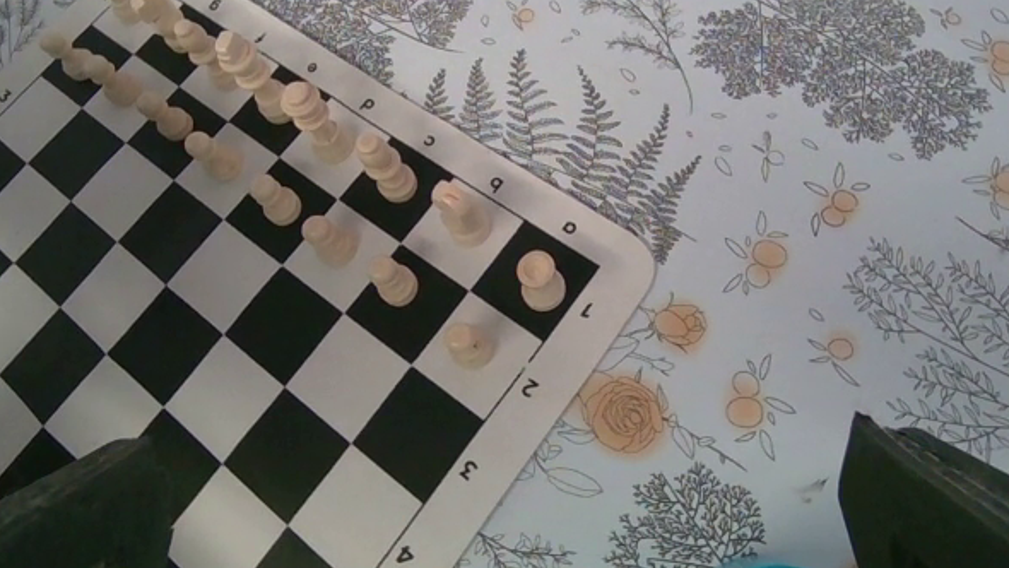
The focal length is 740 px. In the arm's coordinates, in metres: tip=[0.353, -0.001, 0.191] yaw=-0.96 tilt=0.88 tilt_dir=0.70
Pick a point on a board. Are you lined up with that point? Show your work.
Board: pixel (118, 245)
Going straight down, the gripper lands at: (580, 525)
Error right in the image ≈ -0.205 m
Error up in the image ≈ 0.115 m
Image right, in the arm's axes = (cos(yaw), sin(yaw)) = (cos(-0.96), sin(-0.96)) = (0.574, -0.819)
Image up, in the arm's axes = (-sin(yaw), cos(yaw)) = (0.819, 0.574)
Move = error right · image right + error up · image up = -0.205 · (0.574, -0.819) + 0.115 · (0.819, 0.574) = (-0.023, 0.234) m
Goal = tip + move = (0.353, -0.001) + (-0.023, 0.234) = (0.330, 0.233) m
Distance to move = √((-0.023)² + 0.234²) = 0.235 m
Lined up (within 0.02 m)? 0.235 ≥ 0.02, so no
